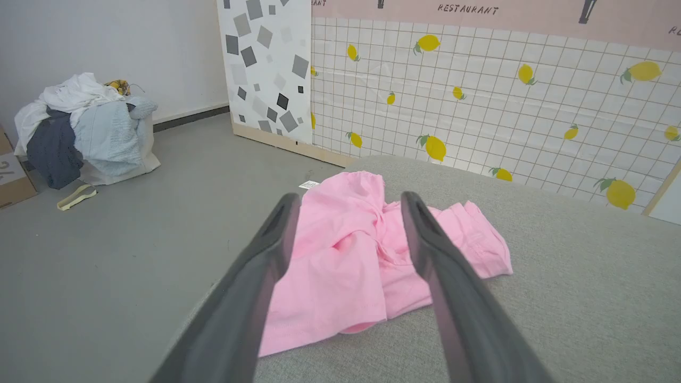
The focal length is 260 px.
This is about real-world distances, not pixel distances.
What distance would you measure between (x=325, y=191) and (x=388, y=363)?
7.79 inches

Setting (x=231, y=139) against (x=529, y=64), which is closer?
(x=529, y=64)

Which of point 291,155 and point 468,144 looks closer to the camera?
point 468,144

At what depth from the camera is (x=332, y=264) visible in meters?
0.237

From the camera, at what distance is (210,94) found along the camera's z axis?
1664 mm

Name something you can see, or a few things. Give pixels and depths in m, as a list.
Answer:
- garment [350,250]: 0.242 m

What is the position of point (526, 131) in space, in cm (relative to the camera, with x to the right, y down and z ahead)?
(57.9, -15.1, 79.0)

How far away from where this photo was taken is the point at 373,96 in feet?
3.228

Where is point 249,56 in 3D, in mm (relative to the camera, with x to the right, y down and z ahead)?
(-395, -559, 1175)

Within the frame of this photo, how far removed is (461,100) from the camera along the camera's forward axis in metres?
0.844

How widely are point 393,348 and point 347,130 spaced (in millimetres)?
958

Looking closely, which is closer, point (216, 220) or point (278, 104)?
point (216, 220)

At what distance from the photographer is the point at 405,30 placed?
0.837 metres

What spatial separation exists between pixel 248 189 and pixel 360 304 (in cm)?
91.8

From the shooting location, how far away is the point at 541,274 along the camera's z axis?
0.875ft

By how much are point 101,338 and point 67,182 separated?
26.90 inches

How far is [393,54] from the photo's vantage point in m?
0.885

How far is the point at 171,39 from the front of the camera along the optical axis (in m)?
1.373
